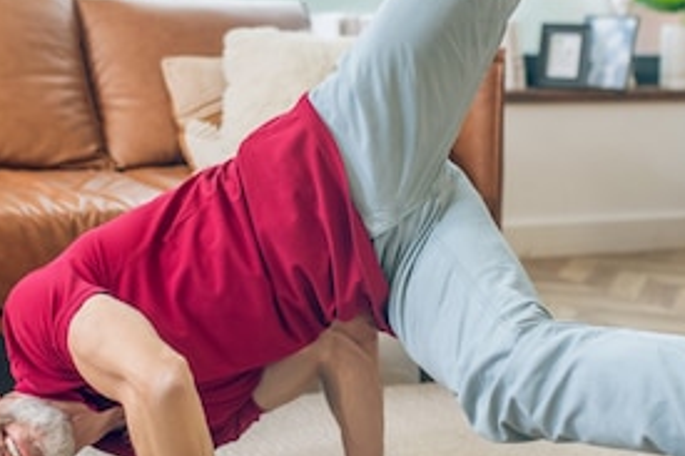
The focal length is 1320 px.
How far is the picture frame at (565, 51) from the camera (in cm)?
450.8
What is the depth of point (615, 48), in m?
4.488
